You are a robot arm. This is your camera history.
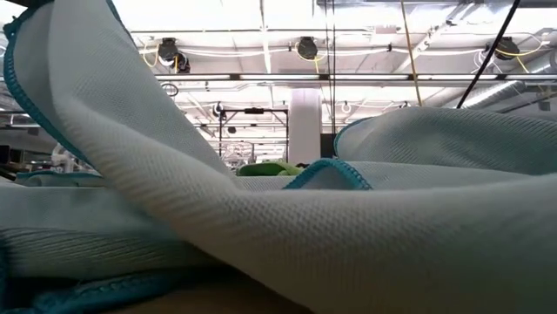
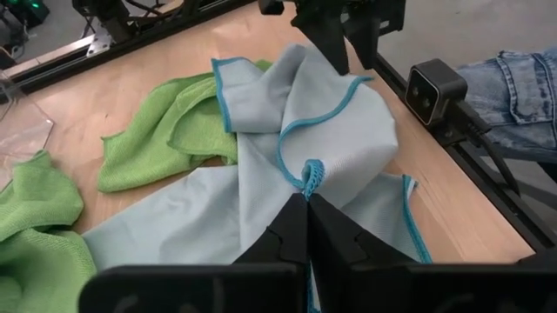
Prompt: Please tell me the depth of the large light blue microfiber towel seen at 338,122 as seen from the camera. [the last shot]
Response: around 27.0 centimeters

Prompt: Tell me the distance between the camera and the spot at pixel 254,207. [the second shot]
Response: around 23.6 centimeters

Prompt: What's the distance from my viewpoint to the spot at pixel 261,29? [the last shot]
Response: around 48.4 centimeters

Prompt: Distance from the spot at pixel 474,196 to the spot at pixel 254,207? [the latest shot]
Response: around 17.7 centimeters

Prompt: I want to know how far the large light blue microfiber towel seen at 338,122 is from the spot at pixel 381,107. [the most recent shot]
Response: around 4.0 centimeters

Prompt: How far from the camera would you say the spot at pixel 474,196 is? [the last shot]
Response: around 22.4 centimeters

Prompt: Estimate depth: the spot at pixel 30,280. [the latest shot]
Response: around 27.1 centimeters

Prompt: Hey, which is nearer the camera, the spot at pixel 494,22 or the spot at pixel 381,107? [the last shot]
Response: the spot at pixel 381,107

